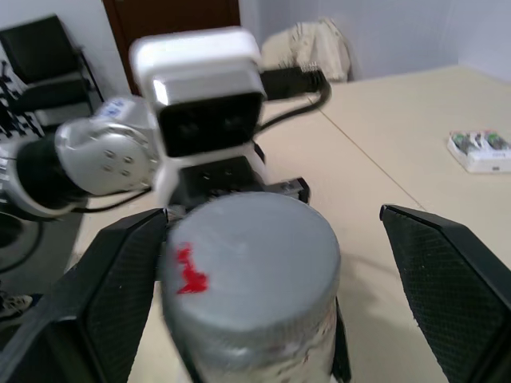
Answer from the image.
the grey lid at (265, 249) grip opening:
4.6 cm
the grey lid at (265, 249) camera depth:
8.3 cm
